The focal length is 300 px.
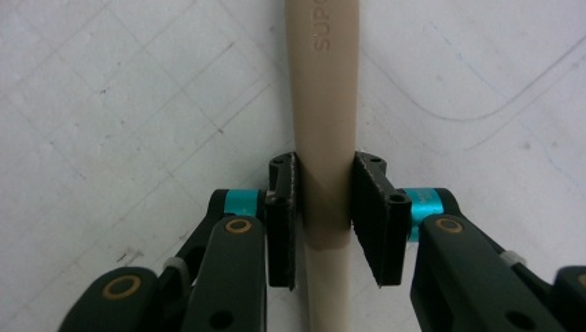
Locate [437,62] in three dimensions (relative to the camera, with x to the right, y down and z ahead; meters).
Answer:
(0.051, -0.036, 0.106)

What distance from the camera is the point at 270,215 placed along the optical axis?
6.7 centimetres

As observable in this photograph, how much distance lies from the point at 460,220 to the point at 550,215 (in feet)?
0.232

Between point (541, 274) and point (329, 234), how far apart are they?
0.282 ft

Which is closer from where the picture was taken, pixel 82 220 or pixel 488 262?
pixel 488 262

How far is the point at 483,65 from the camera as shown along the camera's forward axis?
0.107 m

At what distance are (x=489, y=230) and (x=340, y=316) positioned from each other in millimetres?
63

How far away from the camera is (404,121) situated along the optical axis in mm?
107

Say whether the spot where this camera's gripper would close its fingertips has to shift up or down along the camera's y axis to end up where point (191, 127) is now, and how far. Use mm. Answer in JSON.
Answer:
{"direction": "up", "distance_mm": 20}

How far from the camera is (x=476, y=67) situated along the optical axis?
0.107 m

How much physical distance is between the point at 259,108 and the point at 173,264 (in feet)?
0.201

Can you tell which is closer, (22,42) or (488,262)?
(488,262)

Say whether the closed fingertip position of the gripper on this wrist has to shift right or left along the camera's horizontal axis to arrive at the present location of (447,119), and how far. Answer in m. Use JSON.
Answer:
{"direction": "right", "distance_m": 0.046}

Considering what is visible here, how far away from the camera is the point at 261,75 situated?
0.346ft

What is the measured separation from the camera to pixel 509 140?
4.25 inches

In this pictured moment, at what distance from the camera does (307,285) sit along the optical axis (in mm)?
98

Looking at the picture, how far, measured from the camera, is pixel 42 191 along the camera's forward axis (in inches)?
4.17

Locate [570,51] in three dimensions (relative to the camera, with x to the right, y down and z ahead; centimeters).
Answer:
(9.9, -4.0, 10.7)

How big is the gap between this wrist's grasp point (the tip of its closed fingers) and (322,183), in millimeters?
26

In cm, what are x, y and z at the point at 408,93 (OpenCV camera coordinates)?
(4.1, -2.6, 10.7)

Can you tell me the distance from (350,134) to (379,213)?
0.97 inches

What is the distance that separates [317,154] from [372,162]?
16 millimetres

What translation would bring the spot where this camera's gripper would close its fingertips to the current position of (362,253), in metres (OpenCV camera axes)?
(0.015, 0.024, -0.009)

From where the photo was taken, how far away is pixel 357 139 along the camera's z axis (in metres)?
0.107
